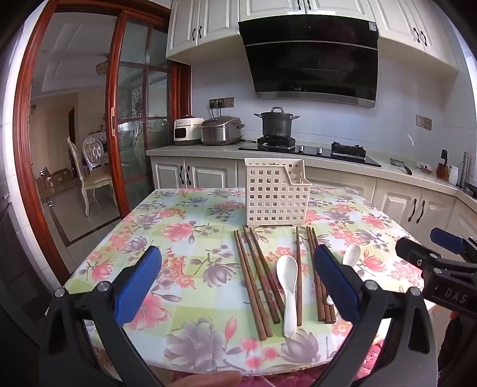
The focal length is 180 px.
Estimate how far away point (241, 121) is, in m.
1.481
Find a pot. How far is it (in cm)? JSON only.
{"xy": [275, 123], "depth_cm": 102.7}
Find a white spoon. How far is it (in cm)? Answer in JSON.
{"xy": [287, 268], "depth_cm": 27.5}
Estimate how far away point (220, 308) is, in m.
0.219
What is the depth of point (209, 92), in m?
1.512
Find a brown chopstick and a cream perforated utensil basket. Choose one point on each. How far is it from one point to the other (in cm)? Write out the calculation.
Brown chopstick: pixel (269, 299), depth: about 23.0 cm
Cream perforated utensil basket: pixel (277, 196), depth: about 39.1 cm
Difference in the image plane: about 15.0 cm
Depth difference = 39.1 - 23.0 = 16.1 cm
Distance = sqrt(difference in the image plane^2 + depth difference^2) = sqrt(15.0^2 + 16.1^2) = 22.0 cm
